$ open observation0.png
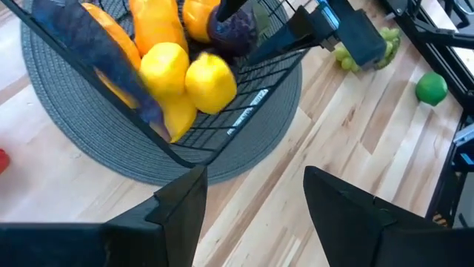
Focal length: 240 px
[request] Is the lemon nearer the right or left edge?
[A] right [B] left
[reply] [B]
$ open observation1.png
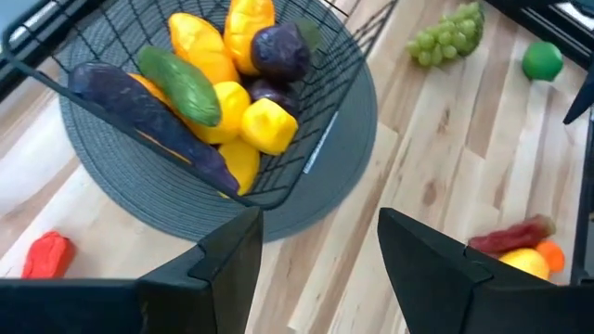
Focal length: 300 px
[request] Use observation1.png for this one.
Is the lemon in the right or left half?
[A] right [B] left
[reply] [A]
